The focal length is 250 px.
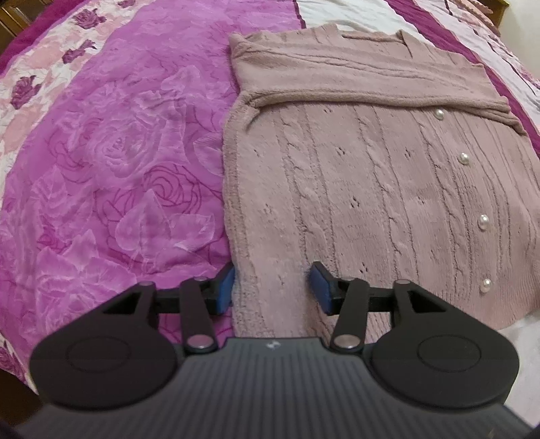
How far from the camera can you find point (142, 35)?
0.349 metres

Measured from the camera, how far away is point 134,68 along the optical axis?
0.283 metres

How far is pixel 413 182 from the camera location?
7.65 inches

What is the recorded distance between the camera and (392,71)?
0.856ft

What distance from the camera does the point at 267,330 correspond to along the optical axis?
13.7cm

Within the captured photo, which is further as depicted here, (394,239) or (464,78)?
(464,78)

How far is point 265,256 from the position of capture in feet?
0.516

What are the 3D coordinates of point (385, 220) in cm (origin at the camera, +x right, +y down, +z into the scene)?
(8.6, 0.9, 17.9)

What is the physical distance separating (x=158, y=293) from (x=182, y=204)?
97 millimetres

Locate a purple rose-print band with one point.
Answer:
(111, 162)

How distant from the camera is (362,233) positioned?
17.4 cm

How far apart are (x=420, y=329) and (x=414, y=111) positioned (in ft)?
0.820

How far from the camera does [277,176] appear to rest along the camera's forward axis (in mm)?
187

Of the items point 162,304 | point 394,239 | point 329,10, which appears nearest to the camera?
point 162,304

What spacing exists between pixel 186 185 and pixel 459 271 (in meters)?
0.238

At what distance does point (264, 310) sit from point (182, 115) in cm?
18.0

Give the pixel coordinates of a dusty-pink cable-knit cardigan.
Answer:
(364, 182)

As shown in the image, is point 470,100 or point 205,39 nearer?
point 470,100

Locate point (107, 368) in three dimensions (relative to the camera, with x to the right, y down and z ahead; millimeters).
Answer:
(-41, 39, 42)

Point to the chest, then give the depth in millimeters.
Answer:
[354, 91], 227 millimeters
